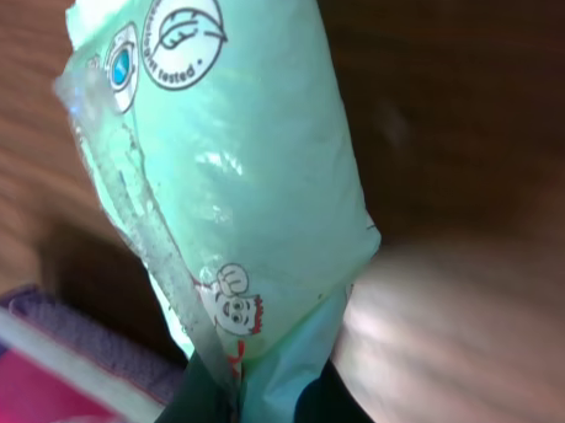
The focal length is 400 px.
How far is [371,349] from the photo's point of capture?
0.11 metres

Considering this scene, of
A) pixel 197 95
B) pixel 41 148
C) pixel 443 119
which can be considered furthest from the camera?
pixel 41 148

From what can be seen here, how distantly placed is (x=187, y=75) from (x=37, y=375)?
98 mm

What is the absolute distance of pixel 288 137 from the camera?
6.7 centimetres

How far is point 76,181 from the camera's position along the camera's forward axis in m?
0.12

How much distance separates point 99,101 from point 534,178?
0.09m

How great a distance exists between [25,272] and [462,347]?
15.3cm

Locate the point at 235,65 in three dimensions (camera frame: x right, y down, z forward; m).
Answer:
(-0.008, -0.023, 0.064)

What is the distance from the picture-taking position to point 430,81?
8.6cm

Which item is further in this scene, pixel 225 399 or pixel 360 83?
pixel 360 83

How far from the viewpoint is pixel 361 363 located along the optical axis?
0.378 feet

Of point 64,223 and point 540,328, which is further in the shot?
point 64,223

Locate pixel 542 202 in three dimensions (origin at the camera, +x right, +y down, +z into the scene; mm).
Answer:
(54, -2, 88)

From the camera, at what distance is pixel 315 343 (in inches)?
2.78

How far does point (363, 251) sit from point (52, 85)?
0.10 metres

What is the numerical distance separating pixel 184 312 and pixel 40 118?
0.09 meters

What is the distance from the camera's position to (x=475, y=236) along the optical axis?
0.310ft

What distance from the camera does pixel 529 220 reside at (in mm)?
90

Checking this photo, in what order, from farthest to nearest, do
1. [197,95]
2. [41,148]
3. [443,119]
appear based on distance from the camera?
[41,148]
[443,119]
[197,95]

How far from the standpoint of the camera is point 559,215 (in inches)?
3.48

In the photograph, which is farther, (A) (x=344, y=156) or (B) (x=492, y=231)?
(B) (x=492, y=231)

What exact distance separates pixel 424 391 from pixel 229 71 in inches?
3.90

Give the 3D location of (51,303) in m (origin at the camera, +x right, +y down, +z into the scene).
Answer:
(-0.077, 0.031, 0.127)
